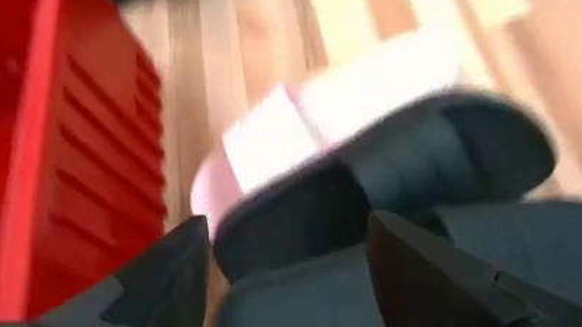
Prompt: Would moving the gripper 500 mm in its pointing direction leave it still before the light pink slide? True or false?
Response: False.

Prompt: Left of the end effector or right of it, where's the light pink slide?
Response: Right.

